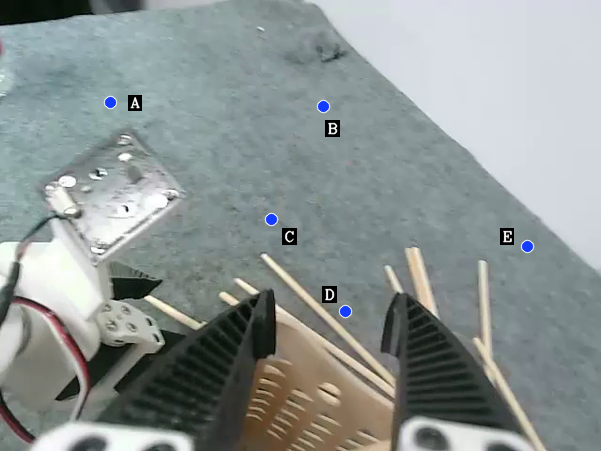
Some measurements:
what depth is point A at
approximately 46.0 cm
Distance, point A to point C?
approximately 22.4 cm
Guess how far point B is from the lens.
approximately 51.8 cm
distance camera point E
approximately 43.6 cm
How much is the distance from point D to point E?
approximately 21.3 cm
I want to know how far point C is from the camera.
approximately 40.5 cm
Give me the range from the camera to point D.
approximately 36.3 cm
